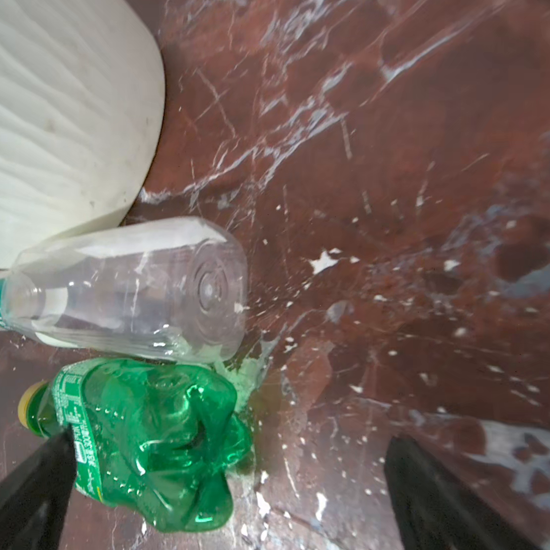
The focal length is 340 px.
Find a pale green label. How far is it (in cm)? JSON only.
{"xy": [70, 378], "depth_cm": 17.4}
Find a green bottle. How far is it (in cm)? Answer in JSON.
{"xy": [160, 432], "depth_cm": 13.3}
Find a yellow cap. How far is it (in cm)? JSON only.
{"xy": [24, 407], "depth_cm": 21.5}
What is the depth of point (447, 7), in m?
0.154
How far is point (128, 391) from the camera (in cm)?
15.0
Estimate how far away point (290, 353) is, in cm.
16.3
